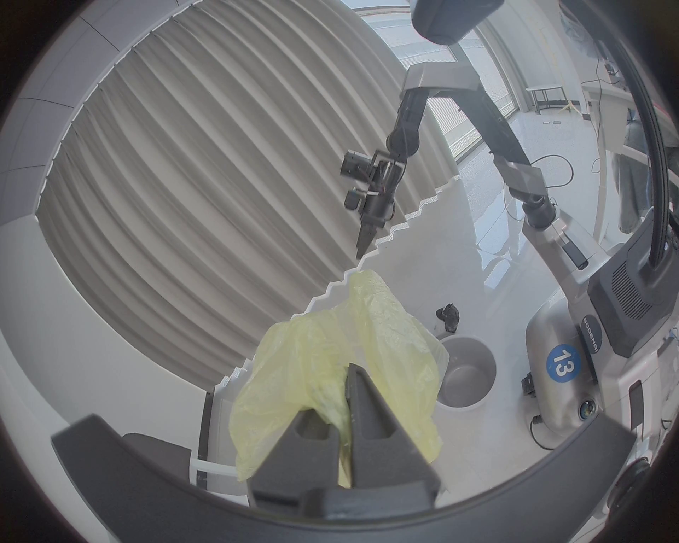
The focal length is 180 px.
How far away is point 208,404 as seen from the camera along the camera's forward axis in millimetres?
1369

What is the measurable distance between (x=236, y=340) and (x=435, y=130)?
2.525m

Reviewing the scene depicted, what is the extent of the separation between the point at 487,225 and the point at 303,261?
1.323m

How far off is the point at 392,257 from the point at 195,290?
4.958ft

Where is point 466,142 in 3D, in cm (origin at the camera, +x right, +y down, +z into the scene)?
(141.8, -146.1, 153.9)

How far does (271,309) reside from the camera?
1.451 metres

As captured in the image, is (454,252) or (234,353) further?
(234,353)

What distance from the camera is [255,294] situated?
4.493 ft

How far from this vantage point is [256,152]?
3.156 feet

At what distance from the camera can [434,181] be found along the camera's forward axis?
145.1 cm

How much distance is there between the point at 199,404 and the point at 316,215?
2126 mm

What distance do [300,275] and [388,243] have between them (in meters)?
0.750

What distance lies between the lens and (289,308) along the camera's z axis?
4.931 feet

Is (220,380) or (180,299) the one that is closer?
(180,299)

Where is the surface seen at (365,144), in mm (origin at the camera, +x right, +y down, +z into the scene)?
(174, -915, 1142)

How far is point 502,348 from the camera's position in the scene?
0.538 m

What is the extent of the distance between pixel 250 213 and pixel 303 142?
58.6cm

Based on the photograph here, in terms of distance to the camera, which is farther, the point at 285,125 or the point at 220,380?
the point at 220,380

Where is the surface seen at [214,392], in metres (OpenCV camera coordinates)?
(-1.381, 1.329, 1.523)

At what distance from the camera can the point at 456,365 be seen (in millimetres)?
593

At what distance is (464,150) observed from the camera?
157.4 centimetres
